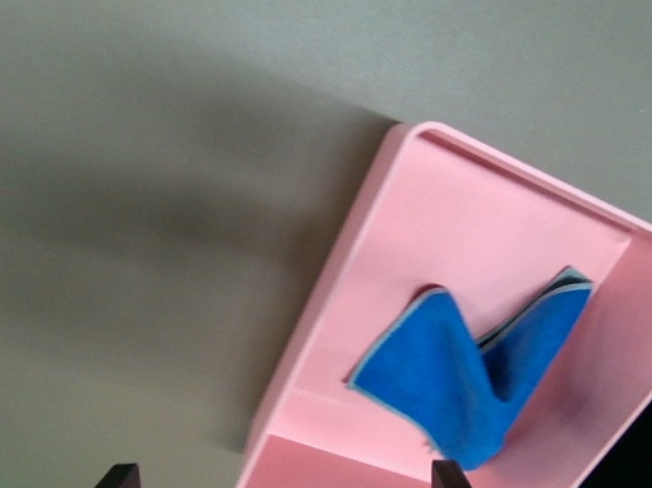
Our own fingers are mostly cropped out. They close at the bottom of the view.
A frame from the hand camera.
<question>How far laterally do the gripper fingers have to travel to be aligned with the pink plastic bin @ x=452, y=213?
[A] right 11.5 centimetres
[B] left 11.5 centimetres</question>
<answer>A</answer>
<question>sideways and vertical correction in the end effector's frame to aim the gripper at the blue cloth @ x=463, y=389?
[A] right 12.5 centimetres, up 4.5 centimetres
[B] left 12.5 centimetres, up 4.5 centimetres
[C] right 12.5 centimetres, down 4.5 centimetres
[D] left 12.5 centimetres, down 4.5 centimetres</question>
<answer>C</answer>
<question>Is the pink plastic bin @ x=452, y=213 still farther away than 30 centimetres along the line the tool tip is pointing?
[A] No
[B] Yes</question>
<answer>A</answer>
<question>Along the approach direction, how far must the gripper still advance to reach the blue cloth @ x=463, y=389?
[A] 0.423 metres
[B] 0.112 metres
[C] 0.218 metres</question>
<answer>C</answer>
